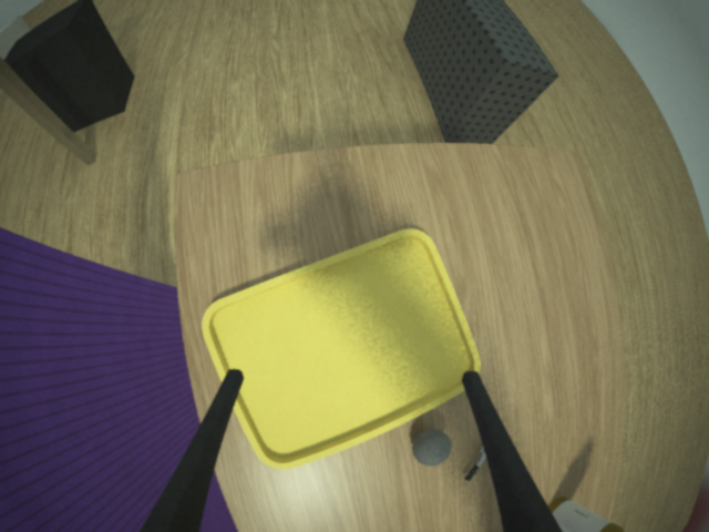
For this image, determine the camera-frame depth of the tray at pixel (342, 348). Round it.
27 cm

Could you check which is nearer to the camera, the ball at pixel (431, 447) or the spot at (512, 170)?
the ball at pixel (431, 447)

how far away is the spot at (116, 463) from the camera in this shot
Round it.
39 cm

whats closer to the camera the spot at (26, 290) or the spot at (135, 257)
the spot at (26, 290)

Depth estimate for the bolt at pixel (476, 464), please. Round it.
25 cm

